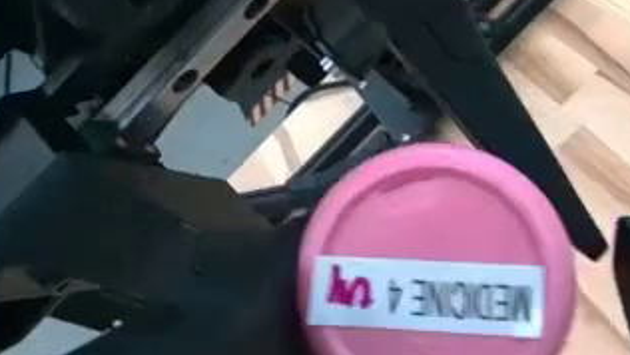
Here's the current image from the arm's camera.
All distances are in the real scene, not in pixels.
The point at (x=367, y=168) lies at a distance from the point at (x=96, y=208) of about 45 mm.
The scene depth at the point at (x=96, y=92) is 123 mm.
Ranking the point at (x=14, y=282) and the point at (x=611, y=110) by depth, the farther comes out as the point at (x=611, y=110).
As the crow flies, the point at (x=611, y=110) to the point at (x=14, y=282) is 490 mm.
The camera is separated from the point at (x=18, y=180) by 113 mm.
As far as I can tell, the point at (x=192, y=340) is 68 mm from the camera.
